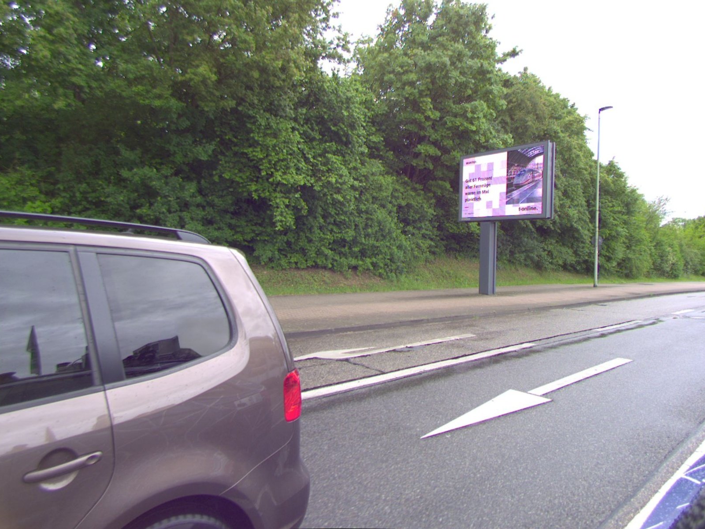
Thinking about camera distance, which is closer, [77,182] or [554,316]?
[554,316]

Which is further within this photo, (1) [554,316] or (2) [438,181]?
(2) [438,181]

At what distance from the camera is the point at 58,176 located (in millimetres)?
13412

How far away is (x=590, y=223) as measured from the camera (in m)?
32.7

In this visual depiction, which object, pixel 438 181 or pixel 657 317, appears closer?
pixel 657 317

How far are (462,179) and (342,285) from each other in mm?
7217

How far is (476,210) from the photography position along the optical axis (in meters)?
18.5

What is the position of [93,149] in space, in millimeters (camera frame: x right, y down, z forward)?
(-8108, -3460, 13517)

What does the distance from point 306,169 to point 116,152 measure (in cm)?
648

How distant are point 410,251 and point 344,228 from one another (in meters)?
4.10

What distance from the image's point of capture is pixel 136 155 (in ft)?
43.9

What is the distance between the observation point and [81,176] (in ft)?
44.9

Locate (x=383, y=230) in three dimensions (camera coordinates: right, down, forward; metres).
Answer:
(1.42, -1.50, 20.18)

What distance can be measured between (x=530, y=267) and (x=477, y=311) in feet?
68.0

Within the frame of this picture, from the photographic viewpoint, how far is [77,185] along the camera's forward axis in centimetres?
1359

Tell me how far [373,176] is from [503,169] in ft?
18.1

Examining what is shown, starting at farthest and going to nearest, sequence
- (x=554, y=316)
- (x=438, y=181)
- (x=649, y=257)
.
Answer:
(x=649, y=257), (x=438, y=181), (x=554, y=316)

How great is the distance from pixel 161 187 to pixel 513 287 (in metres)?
16.5

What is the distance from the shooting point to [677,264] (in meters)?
47.3

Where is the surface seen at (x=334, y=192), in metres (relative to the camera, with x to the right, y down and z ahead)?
(-0.68, -2.67, 16.81)

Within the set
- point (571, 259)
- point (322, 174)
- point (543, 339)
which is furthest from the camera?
point (571, 259)

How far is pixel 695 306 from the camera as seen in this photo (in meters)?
16.7

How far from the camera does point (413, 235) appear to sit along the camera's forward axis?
866 inches
